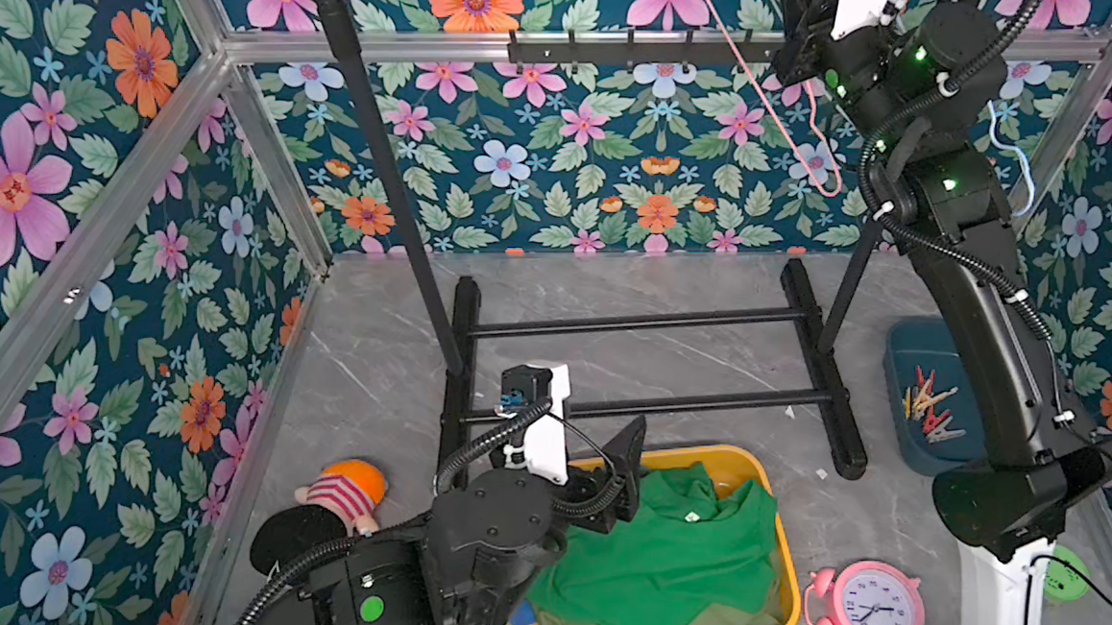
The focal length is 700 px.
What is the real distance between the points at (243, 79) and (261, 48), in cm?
6.0
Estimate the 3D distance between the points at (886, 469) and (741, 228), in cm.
47.4
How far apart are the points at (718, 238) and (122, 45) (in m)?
0.877
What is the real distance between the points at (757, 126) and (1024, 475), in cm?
71.8
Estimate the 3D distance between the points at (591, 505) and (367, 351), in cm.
72.4
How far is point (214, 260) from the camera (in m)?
0.974
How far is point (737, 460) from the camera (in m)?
0.912
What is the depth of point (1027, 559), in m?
0.577
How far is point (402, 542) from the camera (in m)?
0.494
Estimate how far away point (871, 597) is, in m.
0.842
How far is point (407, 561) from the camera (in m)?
0.477
